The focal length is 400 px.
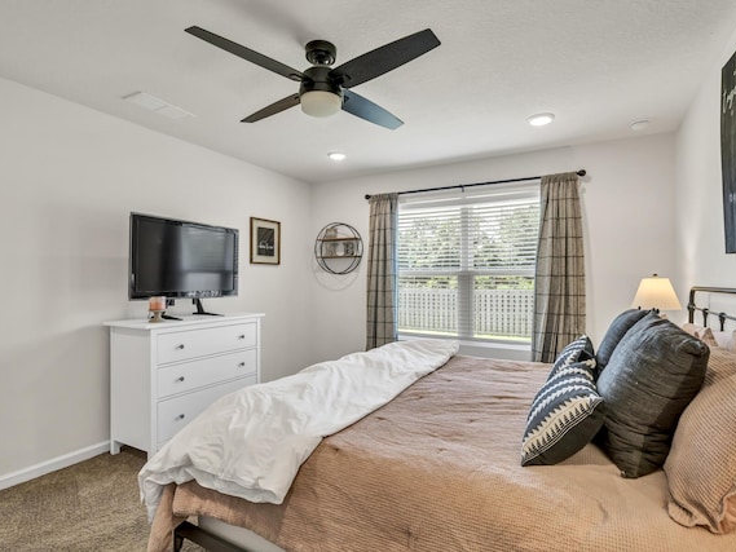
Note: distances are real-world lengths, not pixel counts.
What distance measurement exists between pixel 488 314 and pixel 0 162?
399cm

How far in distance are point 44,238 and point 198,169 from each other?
1.37m

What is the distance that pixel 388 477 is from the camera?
4.10 feet

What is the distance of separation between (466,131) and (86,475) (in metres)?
3.70

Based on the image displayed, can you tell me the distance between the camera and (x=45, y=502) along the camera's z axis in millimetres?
2268

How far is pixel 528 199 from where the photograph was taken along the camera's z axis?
12.6 ft

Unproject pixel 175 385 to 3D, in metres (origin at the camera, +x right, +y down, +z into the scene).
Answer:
(-1.37, 0.78, 2.81)

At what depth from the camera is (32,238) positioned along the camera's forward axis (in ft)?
8.46

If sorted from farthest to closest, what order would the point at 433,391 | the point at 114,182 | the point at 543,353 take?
1. the point at 543,353
2. the point at 114,182
3. the point at 433,391

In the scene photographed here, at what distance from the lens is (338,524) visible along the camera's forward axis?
4.15 ft

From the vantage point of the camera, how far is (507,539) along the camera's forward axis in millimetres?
1043

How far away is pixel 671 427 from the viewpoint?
1191 millimetres

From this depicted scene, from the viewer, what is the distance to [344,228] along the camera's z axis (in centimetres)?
474

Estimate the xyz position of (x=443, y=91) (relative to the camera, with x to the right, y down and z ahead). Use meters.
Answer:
(0.49, -1.20, 2.56)

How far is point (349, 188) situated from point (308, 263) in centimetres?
106

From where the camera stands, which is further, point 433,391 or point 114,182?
point 114,182

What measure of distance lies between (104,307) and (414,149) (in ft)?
9.46

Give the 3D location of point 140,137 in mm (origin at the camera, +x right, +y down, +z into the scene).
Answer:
(-1818, -1107, 3163)

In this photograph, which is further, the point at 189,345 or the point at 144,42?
the point at 189,345

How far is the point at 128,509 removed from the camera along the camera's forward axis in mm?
2181

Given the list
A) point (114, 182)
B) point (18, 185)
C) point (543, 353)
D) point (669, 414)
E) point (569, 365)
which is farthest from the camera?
point (543, 353)

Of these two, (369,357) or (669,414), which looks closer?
(669,414)

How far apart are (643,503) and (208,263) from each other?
3.18 m
